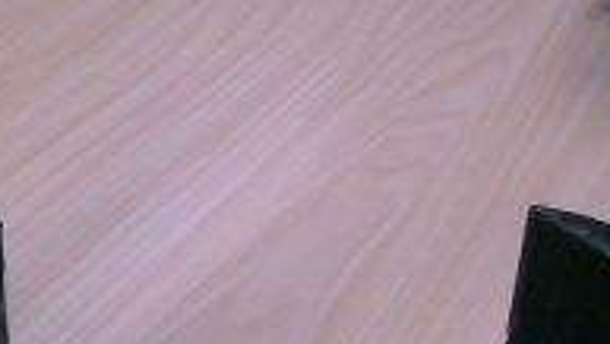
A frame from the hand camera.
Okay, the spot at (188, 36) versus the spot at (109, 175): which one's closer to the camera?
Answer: The spot at (109, 175).
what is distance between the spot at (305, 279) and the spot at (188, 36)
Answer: Roughly 5.9 inches.
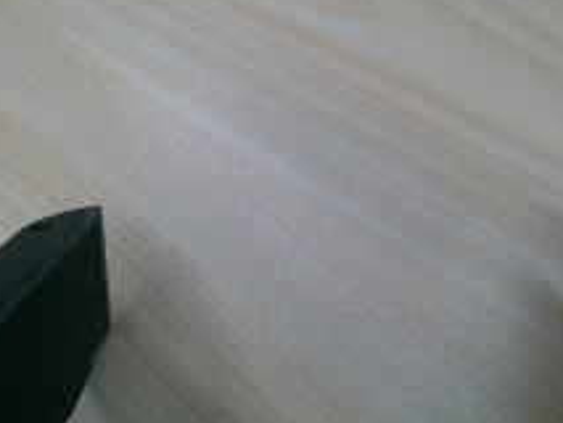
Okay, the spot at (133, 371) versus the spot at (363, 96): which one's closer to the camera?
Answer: The spot at (133, 371).
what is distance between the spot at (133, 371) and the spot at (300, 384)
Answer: Roughly 1.1 inches.
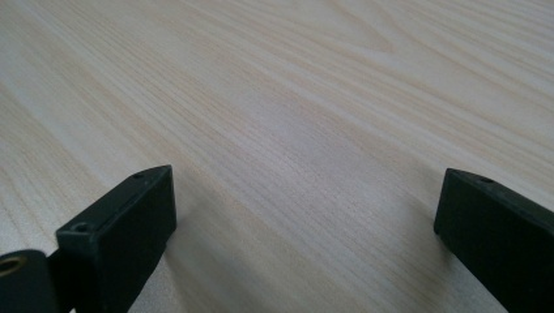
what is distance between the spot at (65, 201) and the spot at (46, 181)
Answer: Roughly 0.5 inches.
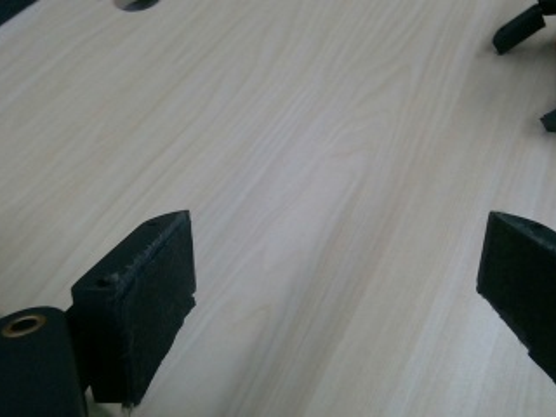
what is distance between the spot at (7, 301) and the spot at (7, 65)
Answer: Roughly 9.0 inches.
